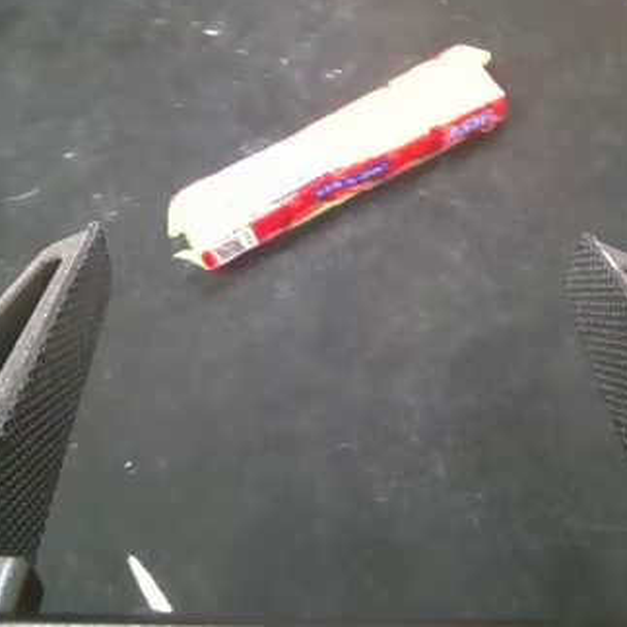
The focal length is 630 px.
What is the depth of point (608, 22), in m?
0.25
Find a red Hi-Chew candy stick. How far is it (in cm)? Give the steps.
Pixel: (439, 105)
Endpoints: (179, 236), (489, 79)
Apparent size = sqrt((489 - 179)^2 + (236 - 79)^2) = 347 px
True size ≈ 12.8 cm
Distance from the camera = focal length * true size / apparent size = 630 * 12.8 / 347 = 23.2 cm
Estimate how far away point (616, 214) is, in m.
0.21
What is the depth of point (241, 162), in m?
0.24
